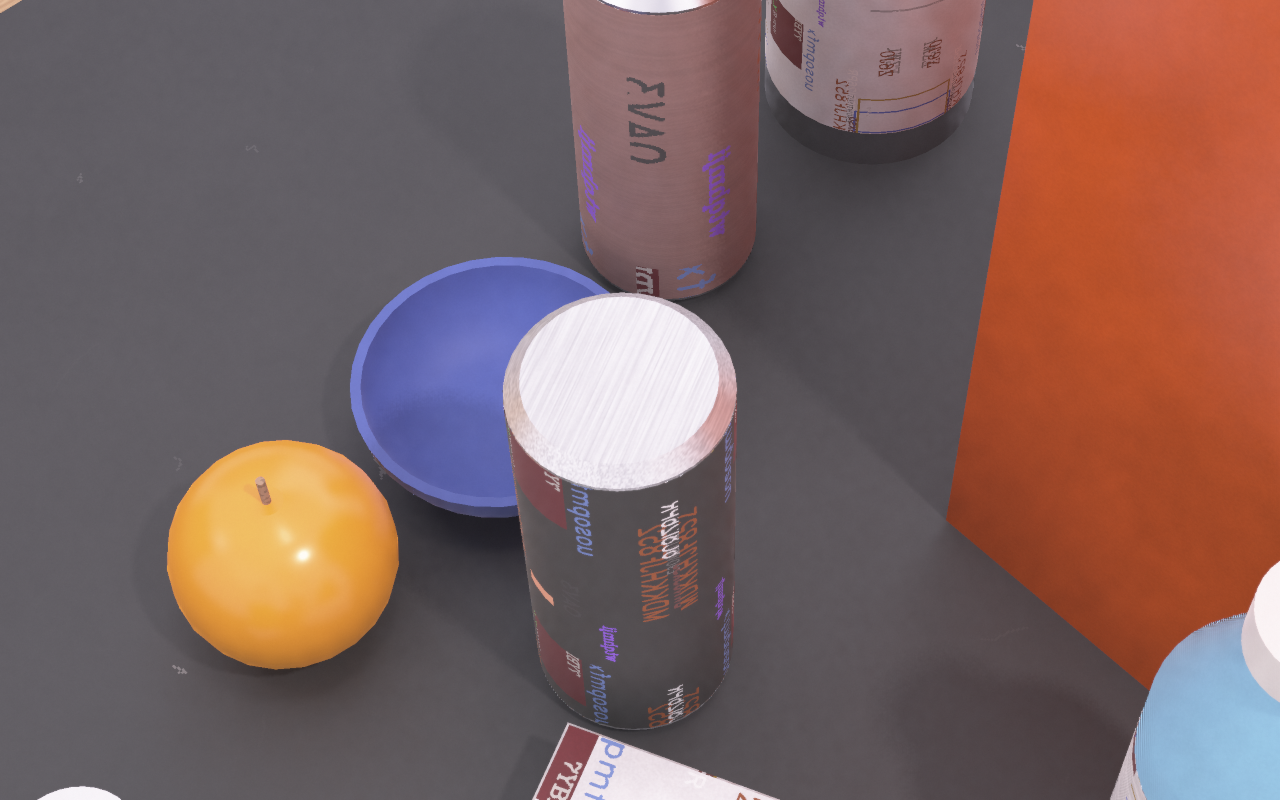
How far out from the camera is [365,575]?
0.600 metres

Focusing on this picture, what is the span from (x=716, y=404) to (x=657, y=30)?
0.121m

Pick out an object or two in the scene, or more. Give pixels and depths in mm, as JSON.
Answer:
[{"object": "can", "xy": [626, 504], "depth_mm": 514}]

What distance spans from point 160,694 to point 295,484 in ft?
0.254

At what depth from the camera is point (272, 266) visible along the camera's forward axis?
2.314 ft

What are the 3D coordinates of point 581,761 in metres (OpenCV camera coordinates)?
(-0.015, 0.091, 0.583)

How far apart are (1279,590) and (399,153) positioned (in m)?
0.363

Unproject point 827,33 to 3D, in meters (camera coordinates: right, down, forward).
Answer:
(0.055, -0.107, 0.676)

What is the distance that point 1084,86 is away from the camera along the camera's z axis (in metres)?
0.477

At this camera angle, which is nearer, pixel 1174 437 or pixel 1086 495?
pixel 1174 437

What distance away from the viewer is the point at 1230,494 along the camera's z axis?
20.87 inches

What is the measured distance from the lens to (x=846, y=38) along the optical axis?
0.674 m

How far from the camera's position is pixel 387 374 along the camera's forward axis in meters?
0.665

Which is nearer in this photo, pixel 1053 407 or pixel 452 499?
pixel 1053 407

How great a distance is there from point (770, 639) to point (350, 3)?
0.886 ft

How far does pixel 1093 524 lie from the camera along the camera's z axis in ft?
1.928

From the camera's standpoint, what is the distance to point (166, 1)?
30.14 inches
